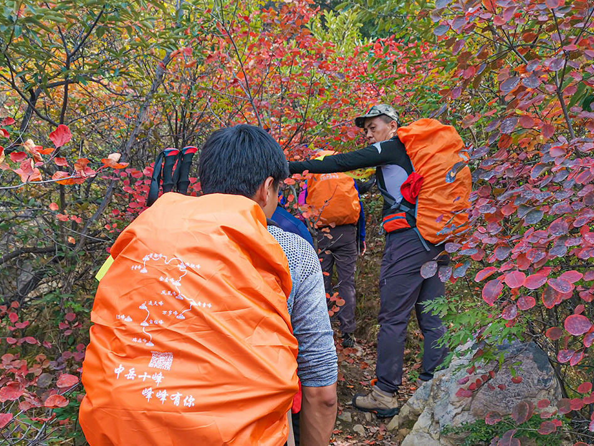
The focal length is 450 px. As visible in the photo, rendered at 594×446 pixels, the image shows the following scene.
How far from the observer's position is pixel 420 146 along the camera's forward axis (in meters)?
3.09

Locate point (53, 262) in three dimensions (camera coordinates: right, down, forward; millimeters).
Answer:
(-1880, 309, 3505)

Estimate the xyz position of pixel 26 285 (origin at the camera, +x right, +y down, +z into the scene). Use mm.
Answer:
(-2164, 499, 3627)

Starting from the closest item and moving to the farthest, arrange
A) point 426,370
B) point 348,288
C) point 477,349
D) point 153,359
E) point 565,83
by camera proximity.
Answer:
point 153,359 < point 565,83 < point 477,349 < point 426,370 < point 348,288

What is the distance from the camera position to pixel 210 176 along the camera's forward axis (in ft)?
4.47

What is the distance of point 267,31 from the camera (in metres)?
3.78

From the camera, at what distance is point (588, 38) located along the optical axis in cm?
175

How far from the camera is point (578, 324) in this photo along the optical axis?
147 centimetres

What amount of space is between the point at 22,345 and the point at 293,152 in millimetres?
2781

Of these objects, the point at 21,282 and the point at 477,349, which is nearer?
the point at 477,349

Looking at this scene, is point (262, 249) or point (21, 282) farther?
point (21, 282)

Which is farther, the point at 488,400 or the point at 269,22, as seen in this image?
the point at 269,22

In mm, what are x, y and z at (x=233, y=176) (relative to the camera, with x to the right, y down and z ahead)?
(-189, -137, 1342)

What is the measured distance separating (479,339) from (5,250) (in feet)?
11.5

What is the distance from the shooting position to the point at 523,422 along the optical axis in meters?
1.99

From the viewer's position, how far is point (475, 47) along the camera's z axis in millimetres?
3222

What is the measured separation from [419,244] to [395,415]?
123cm

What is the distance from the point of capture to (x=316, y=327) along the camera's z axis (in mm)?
1332

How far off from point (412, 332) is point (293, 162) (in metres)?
2.63

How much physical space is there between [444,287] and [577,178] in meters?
1.94

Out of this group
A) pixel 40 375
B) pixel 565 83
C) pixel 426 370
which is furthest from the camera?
pixel 426 370

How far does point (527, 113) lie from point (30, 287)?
3.72 metres

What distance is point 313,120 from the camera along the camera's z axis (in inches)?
165
